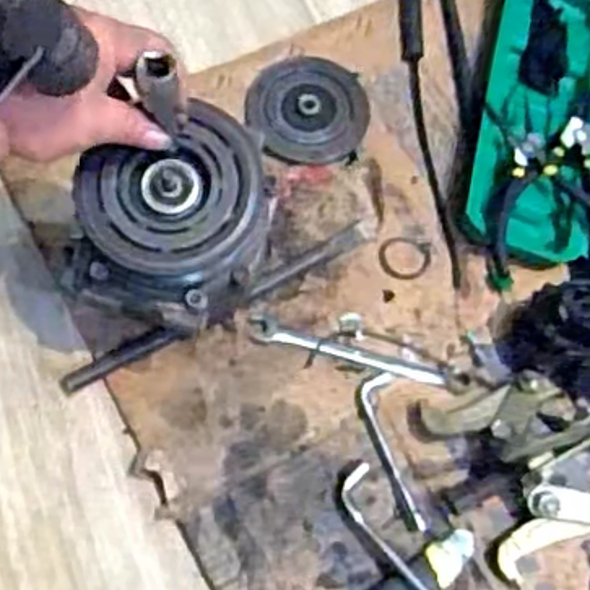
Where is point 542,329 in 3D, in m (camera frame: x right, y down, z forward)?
(0.181, 0.025, 0.702)

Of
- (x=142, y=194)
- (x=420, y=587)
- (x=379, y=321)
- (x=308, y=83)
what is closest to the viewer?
(x=142, y=194)

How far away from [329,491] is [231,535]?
3.05 inches

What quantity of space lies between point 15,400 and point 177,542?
0.530 ft

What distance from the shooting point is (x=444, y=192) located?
2.669ft

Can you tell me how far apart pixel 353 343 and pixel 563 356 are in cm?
15.6

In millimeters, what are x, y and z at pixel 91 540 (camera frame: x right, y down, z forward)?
(-145, 175, 664)

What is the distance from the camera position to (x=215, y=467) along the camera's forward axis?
689mm

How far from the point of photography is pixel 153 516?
2.202 ft

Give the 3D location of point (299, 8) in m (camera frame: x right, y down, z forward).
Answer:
(0.004, -0.275, 0.897)

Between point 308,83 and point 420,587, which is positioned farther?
point 308,83

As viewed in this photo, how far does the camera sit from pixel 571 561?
688mm

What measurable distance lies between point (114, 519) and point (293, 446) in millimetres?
140

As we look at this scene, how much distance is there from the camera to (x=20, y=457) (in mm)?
679

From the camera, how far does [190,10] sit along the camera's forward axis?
0.871m

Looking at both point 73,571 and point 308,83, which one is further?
point 308,83

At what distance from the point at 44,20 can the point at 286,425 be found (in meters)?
0.403

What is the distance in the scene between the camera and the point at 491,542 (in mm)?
680

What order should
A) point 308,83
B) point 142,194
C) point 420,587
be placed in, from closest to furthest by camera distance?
point 142,194 → point 420,587 → point 308,83

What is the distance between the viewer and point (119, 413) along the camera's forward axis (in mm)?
695

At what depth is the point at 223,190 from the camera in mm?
559

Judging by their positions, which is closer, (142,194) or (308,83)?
(142,194)

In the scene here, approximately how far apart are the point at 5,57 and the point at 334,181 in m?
0.456
